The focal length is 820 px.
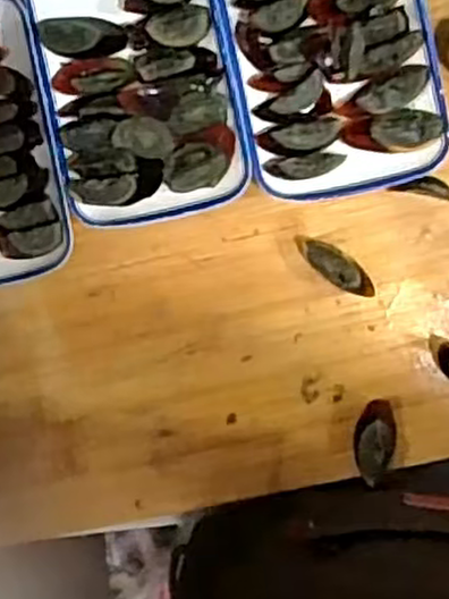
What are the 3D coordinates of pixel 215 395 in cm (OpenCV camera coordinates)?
(-0.7, 6.4, 55.9)

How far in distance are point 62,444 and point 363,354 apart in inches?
8.37

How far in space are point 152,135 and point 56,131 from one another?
0.06 m

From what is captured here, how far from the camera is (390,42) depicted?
0.50 meters

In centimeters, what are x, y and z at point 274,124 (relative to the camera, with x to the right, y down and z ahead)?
(3.1, -11.1, 51.4)

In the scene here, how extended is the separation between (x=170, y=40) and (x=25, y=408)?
0.27m

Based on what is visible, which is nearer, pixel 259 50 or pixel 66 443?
pixel 259 50

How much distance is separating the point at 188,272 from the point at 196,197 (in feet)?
0.18

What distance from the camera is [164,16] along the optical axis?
51.0 cm

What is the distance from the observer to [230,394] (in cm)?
55.8

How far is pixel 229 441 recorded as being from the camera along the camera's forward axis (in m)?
0.56

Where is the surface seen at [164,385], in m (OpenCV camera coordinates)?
(-0.041, 0.057, 0.560)

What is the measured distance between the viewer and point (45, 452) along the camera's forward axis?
56.9 centimetres

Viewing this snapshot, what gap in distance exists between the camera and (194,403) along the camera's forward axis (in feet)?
1.84

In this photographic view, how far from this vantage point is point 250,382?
1.823 feet

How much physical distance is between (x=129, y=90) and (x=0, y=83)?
0.09m

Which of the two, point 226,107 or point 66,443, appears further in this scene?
point 66,443

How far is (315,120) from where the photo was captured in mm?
510

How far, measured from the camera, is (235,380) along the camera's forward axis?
1.826 ft

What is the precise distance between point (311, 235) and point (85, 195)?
14.9 cm
